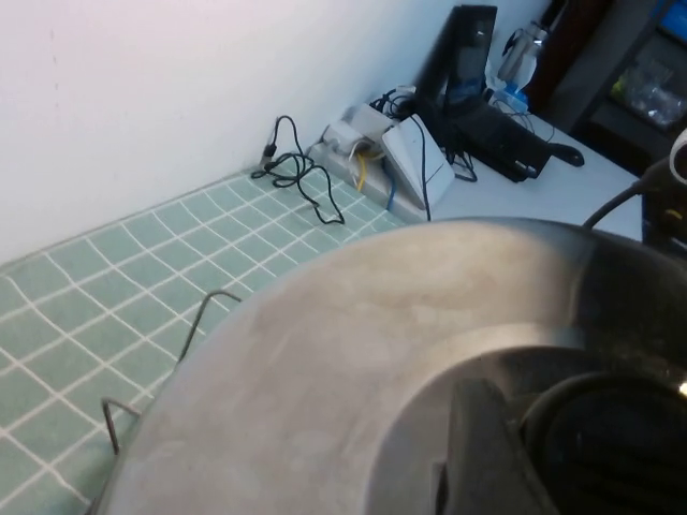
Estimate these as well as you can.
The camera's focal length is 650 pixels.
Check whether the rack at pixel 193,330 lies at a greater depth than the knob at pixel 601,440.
Yep
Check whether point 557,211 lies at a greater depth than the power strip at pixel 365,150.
Yep
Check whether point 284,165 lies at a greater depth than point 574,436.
Yep
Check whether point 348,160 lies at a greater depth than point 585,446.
Yep
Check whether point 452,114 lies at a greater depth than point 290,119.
Yep
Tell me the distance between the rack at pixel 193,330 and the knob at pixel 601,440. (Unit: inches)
21.7 in
